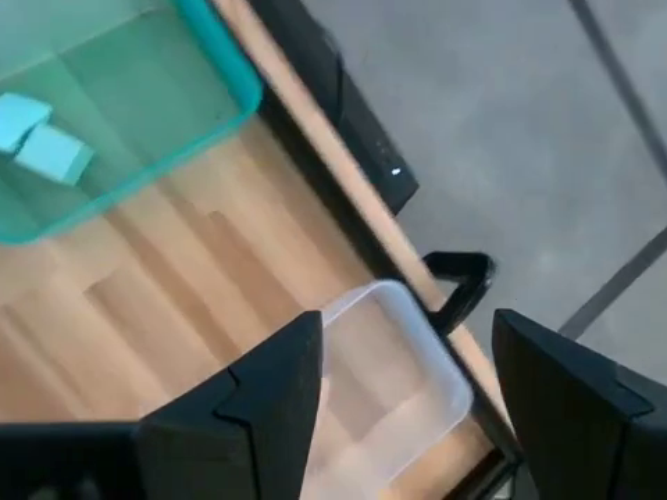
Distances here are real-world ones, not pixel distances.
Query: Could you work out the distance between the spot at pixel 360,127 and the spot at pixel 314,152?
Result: 43.3 cm.
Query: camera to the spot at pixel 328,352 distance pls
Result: 38.9 cm.
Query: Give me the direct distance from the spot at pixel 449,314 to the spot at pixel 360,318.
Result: 7.7 cm.
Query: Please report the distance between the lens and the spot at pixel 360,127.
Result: 78.6 cm.
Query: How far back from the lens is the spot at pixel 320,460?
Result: 39.1 cm.
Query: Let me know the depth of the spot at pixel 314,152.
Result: 37.9 cm.
